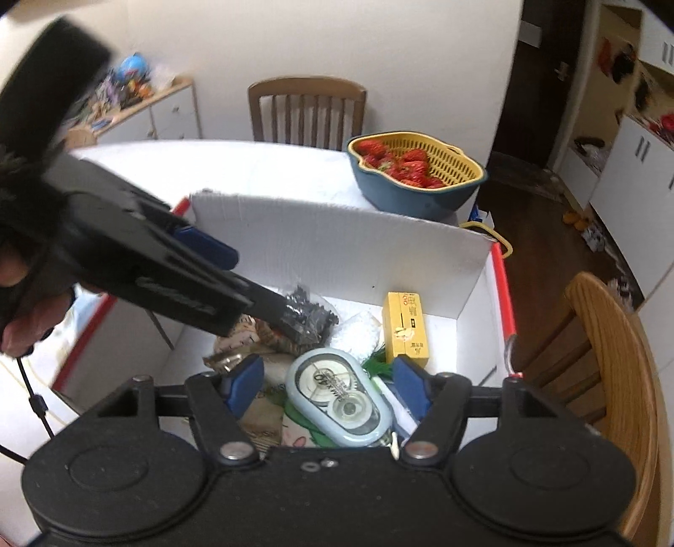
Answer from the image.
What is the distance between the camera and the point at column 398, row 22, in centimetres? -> 79.4 cm
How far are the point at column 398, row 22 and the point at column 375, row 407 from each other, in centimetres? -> 120.3 cm
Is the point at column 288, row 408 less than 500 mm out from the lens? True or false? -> true
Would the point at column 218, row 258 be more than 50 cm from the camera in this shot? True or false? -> false
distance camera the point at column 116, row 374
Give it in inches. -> 7.7 in
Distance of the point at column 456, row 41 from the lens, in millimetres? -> 791 mm
